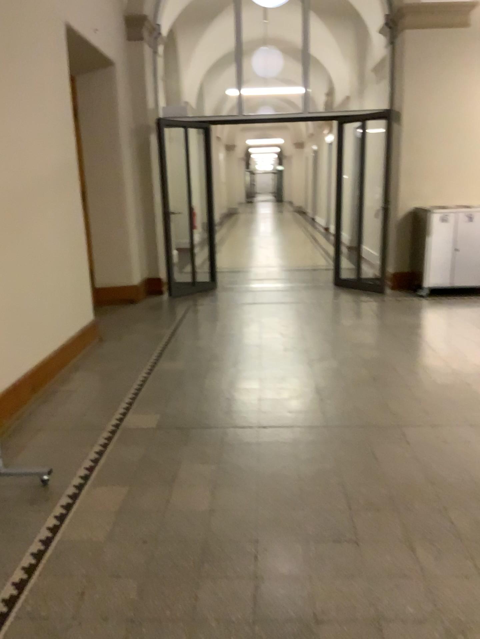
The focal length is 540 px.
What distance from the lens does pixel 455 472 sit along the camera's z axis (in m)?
2.57

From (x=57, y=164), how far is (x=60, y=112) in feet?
1.39

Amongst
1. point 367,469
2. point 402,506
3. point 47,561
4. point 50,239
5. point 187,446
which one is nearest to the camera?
point 47,561

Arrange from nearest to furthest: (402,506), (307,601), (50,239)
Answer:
(307,601)
(402,506)
(50,239)

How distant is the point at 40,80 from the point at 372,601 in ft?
11.8

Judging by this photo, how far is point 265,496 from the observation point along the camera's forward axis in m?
2.42

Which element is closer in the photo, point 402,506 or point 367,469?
point 402,506

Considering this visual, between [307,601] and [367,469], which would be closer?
[307,601]

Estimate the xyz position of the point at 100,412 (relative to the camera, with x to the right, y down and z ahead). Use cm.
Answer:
(-88, 63, 338)

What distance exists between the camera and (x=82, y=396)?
363 centimetres

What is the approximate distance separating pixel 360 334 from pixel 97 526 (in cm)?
318

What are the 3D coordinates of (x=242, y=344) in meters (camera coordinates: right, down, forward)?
(0.03, 0.28, 4.66)

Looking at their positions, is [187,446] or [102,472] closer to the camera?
[102,472]

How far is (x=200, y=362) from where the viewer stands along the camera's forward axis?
14.0 ft

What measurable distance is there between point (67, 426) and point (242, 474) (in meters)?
1.19

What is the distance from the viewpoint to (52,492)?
2.50m

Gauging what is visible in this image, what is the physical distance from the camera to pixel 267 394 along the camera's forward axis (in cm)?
359

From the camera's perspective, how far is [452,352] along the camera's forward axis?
172 inches

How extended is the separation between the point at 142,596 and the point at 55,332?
2369 millimetres

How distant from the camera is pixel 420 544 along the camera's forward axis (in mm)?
2072

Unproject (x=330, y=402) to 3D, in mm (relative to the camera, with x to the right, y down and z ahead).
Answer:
(585, 575, 3439)

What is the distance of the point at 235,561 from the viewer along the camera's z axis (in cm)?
201

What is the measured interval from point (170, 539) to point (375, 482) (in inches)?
39.0
